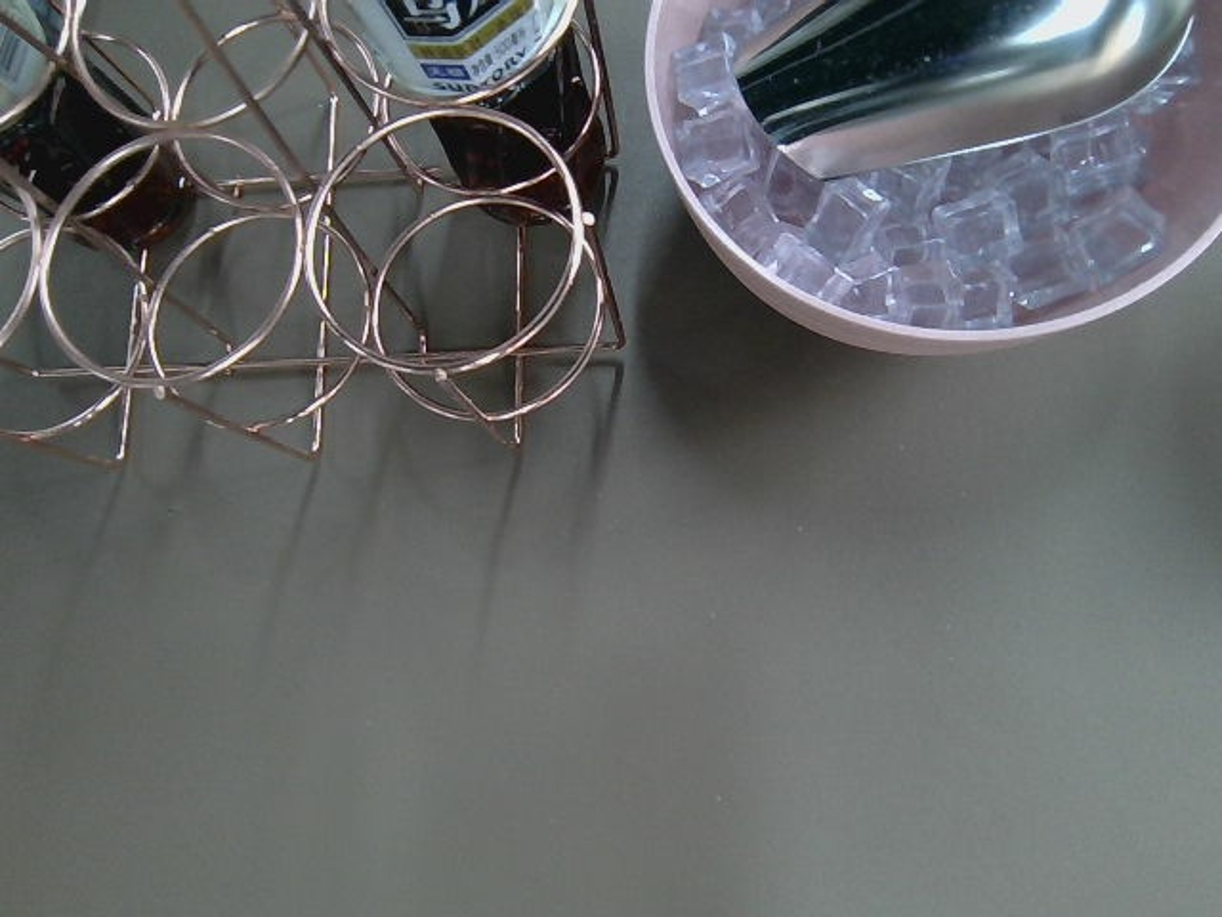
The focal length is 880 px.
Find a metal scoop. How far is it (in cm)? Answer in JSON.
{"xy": [860, 85], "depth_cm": 29.7}
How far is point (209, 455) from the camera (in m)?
0.391
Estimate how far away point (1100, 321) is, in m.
0.363
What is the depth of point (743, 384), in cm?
37.3
